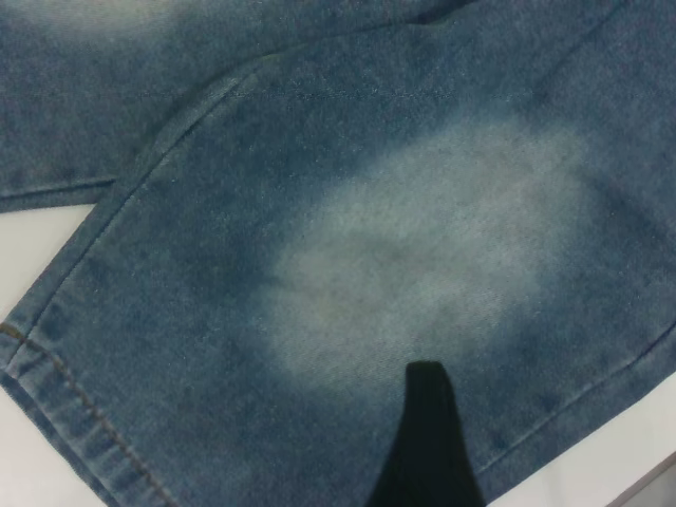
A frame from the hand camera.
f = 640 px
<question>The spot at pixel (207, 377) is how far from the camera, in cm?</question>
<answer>26.4 centimetres</answer>
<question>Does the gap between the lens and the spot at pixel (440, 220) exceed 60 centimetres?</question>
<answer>no</answer>
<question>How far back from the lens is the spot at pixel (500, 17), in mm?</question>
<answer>264 millimetres</answer>
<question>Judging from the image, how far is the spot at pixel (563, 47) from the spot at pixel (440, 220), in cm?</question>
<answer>9.0 centimetres</answer>
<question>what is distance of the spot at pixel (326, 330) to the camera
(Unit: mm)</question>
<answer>275 millimetres</answer>
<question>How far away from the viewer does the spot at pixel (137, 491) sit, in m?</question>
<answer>0.265 metres</answer>
